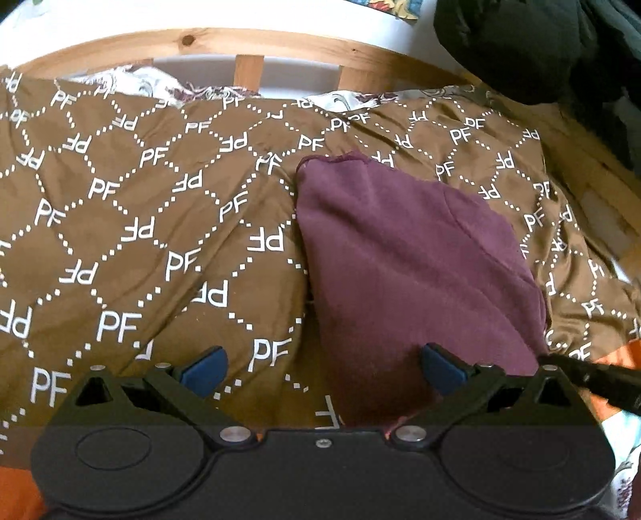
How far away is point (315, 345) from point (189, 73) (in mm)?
469

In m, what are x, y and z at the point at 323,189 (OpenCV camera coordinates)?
(-0.001, -0.072, 0.243)

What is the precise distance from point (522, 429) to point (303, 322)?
187 mm

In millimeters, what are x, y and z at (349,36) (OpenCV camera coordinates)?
(50, -468, 447)

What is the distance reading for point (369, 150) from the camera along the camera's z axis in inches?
13.96

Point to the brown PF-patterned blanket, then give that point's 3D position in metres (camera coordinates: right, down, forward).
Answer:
(132, 224), at (-0.182, -0.047, 0.238)

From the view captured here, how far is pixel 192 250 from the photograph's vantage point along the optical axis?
236mm

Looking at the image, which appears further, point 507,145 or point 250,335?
point 507,145

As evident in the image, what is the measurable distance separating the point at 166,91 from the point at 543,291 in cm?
56.0

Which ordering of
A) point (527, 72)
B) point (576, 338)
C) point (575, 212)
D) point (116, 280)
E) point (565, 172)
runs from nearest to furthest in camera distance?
point (116, 280)
point (576, 338)
point (527, 72)
point (575, 212)
point (565, 172)

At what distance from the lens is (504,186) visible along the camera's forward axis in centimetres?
34.2

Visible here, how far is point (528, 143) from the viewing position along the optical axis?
0.348 m

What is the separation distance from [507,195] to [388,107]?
0.718 ft

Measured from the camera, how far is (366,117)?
387mm

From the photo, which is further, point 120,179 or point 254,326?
point 120,179

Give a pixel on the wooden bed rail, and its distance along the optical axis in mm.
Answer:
(248, 44), 364 mm

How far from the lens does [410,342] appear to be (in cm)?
15.6

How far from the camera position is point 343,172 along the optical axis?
260mm

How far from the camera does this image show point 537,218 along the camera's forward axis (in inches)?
12.06
